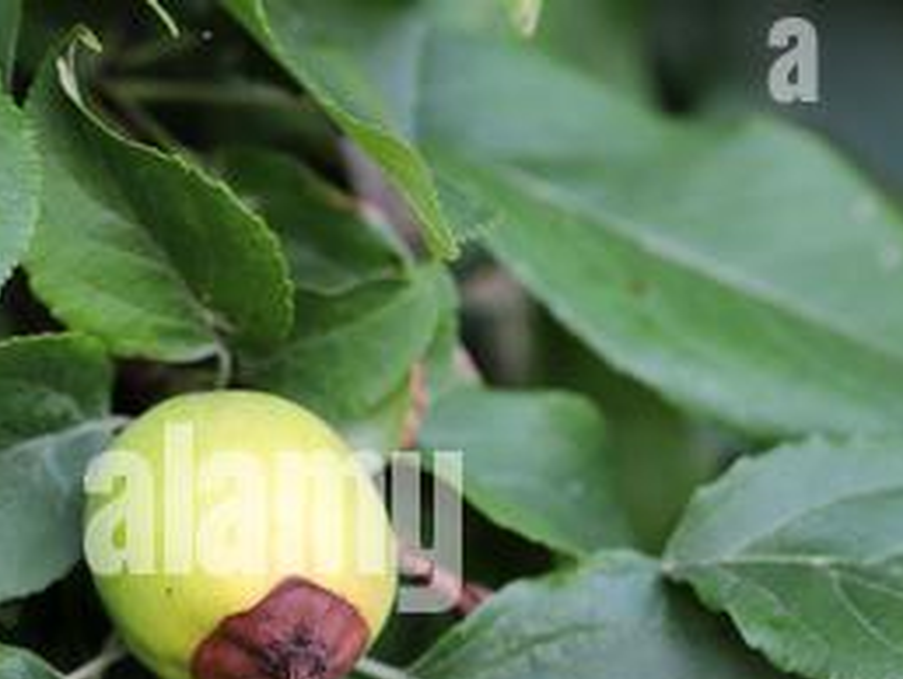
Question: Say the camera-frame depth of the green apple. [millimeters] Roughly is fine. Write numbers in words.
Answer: four hundred seven millimetres

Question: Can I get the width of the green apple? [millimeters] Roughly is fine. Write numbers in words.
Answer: thirty-nine millimetres

